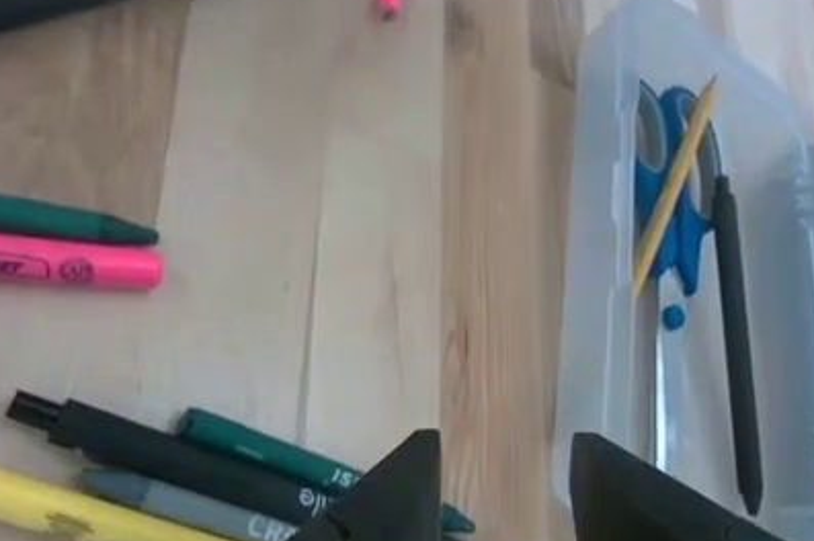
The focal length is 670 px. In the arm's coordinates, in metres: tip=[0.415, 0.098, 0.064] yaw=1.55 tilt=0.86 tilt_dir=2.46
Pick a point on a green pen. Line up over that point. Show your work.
Green pen: at (310, 468)
Where the gripper would land: (318, 482)
Offset right in the picture ≈ -0.002 m
Offset up in the picture ≈ 0.003 m
Picture right, in the arm's axes = (cos(yaw), sin(yaw)) = (cos(1.55), sin(1.55)) = (0.021, 1.000)
Picture up, in the arm's axes = (-sin(yaw), cos(yaw)) = (-1.000, 0.021)
Move = offset right × picture right + offset up × picture up = -0.002 × (0.021, 1.000) + 0.003 × (-1.000, 0.021) = (-0.003, -0.002) m
Target = tip + move = (0.415, 0.098) + (-0.003, -0.002) = (0.412, 0.096) m
Distance to move = √((-0.003)² + (-0.002)²) = 0.004 m
Lined up before moving (within 0.02 m)? 0.004 < 0.02, so yes
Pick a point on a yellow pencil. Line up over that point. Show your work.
Yellow pencil: at (677, 183)
Where the gripper would land: (318, 482)
Offset right in the picture ≈ 0.146 m
Offset up in the picture ≈ 0.127 m
Picture right, in the arm's axes = (cos(yaw), sin(yaw)) = (cos(1.55), sin(1.55)) = (0.021, 1.000)
Picture up, in the arm's axes = (-sin(yaw), cos(yaw)) = (-1.000, 0.021)
Move = offset right × picture right + offset up × picture up = 0.146 × (0.021, 1.000) + 0.127 × (-1.000, 0.021) = (-0.124, 0.149) m
Target = tip + move = (0.415, 0.098) + (-0.124, 0.149) = (0.291, 0.247) m
Distance to move = √((-0.124)² + 0.149²) = 0.194 m
Lined up before moving (within 0.02 m)? 0.194 ≥ 0.02, so no
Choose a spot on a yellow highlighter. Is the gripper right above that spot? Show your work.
Yellow highlighter: at (179, 533)
Where the gripper would land: (318, 482)
Offset right in the picture ≈ -0.032 m
Offset up in the picture ≈ -0.013 m
Picture right, in the arm's axes = (cos(yaw), sin(yaw)) = (cos(1.55), sin(1.55)) = (0.021, 1.000)
Picture up, in the arm's axes = (-sin(yaw), cos(yaw)) = (-1.000, 0.021)
Move = offset right × picture right + offset up × picture up = -0.032 × (0.021, 1.000) + (-0.013) × (-1.000, 0.021) = (0.012, -0.032) m
Target = tip + move = (0.415, 0.098) + (0.012, -0.032) = (0.427, 0.066) m
Distance to move = √(0.012² + (-0.032)²) = 0.034 m
Lined up (within 0.02 m)? 0.034 ≥ 0.02, so no
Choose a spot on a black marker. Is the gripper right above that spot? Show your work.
Black marker: at (179, 462)
Where the gripper would land: (318, 482)
Offset right in the picture ≈ -0.034 m
Offset up in the picture ≈ 0.002 m
Picture right, in the arm's axes = (cos(yaw), sin(yaw)) = (cos(1.55), sin(1.55)) = (0.021, 1.000)
Picture up, in the arm's axes = (-sin(yaw), cos(yaw)) = (-1.000, 0.021)
Move = offset right × picture right + offset up × picture up = -0.034 × (0.021, 1.000) + 0.002 × (-1.000, 0.021) = (-0.003, -0.034) m
Target = tip + move = (0.415, 0.098) + (-0.003, -0.034) = (0.412, 0.064) m
Distance to move = √((-0.003)² + (-0.034)²) = 0.034 m
Lined up (within 0.02 m)? 0.034 ≥ 0.02, so no
